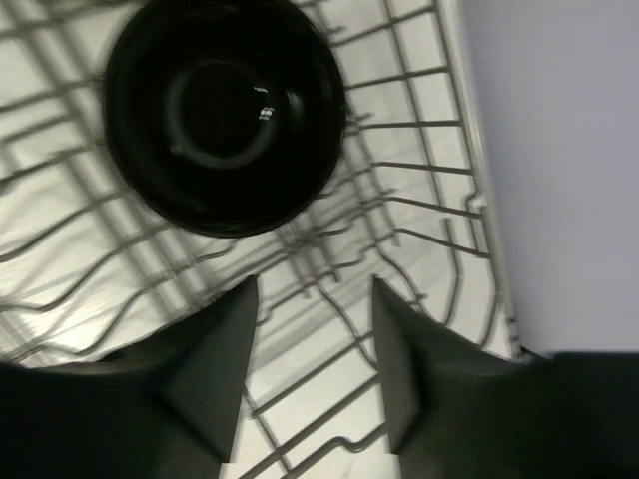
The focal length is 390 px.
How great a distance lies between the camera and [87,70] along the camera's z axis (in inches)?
7.92

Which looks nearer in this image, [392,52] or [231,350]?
[231,350]

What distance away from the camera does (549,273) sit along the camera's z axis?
1.365ft

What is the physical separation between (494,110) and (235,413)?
1.170 feet

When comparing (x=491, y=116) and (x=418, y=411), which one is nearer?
(x=418, y=411)

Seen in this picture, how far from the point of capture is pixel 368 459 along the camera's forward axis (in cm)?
38.4

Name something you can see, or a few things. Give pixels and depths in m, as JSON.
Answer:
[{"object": "small dark cup", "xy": [225, 116], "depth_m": 0.217}]

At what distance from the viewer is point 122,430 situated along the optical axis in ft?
0.187

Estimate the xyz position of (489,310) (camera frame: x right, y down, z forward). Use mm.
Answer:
(174, 79, 420)

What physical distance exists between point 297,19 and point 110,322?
0.199 metres

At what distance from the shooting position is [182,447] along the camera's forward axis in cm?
7.3

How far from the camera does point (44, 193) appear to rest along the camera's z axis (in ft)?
0.672

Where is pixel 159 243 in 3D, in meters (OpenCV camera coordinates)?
(-0.102, 0.004, 0.237)

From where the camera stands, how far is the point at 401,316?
102 mm

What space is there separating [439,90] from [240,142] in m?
0.179

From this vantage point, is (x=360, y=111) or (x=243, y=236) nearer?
(x=243, y=236)

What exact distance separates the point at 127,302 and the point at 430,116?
25.7cm

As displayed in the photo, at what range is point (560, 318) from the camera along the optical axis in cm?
43.8
